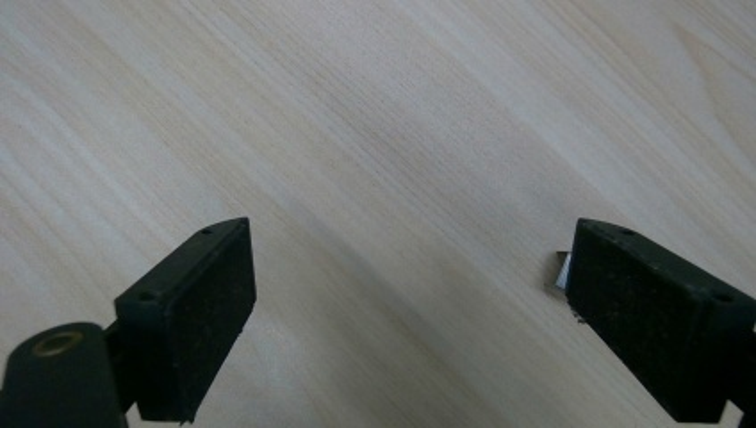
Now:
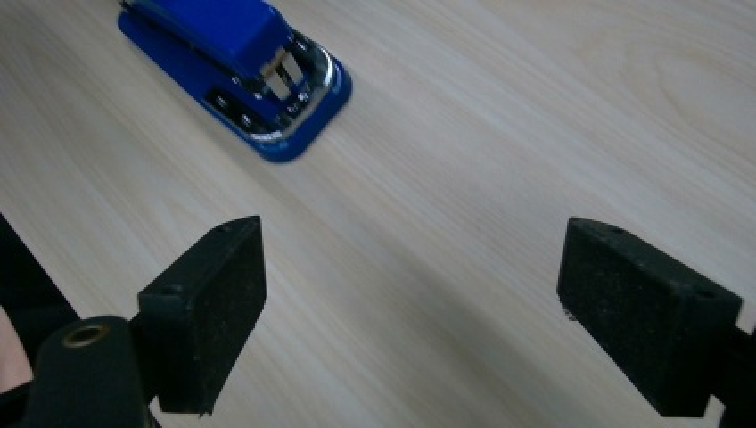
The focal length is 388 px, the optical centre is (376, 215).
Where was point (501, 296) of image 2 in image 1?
[338, 163]
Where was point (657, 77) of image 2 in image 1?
out of view
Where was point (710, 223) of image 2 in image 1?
[562, 97]
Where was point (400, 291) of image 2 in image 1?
[221, 153]
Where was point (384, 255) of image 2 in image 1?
[205, 111]
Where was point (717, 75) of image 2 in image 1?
out of view
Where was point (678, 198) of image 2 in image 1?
[536, 68]
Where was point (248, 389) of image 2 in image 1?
[22, 267]
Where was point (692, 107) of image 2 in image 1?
out of view
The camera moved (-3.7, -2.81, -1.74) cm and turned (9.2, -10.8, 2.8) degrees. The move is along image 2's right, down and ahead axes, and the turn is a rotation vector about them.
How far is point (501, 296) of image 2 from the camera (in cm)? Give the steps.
Same point in image 1: (338, 163)
Lens distortion: small
Corrected for the turn = (338, 163) rotated by (-9.2, 10.8, -2.8) degrees = (411, 226)
Shift in x = 411 − 501 = -90 px
Pixels from centre = 411 − 376 = 35 px
Depth = (focal length × move right − pixels from centre × move ahead) ÷ shift = (388 × (-3.7) − 35 × (-1.74)) ÷ (-90) = (-1435.6 − (-60.9)) ÷ (-90) = -1374.7 ÷ (-90) = 15.3 cm
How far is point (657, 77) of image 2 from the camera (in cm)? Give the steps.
Same point in image 1: out of view, so can't triangulate
Estimated depth ≈ 16.5 cm
